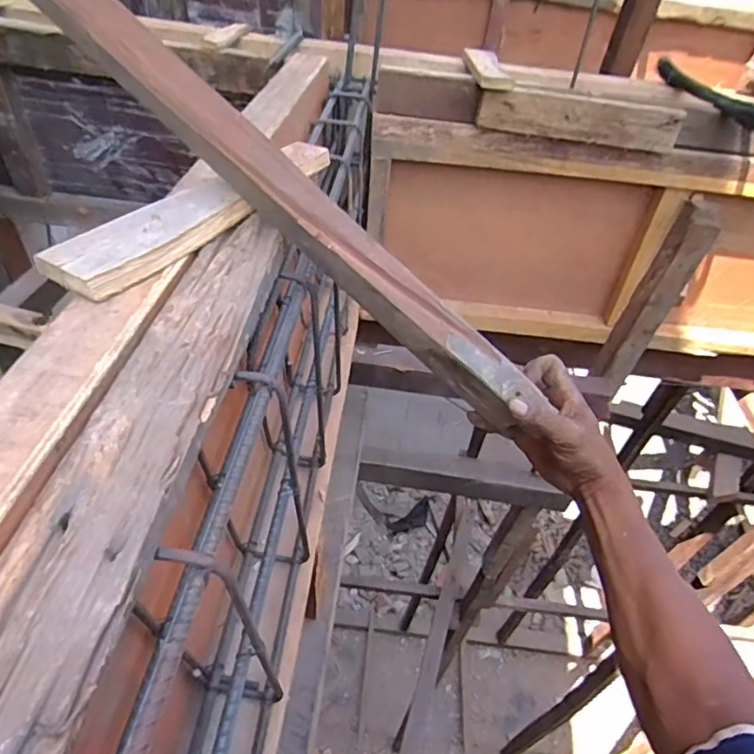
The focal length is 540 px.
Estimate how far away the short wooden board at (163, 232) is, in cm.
53.6
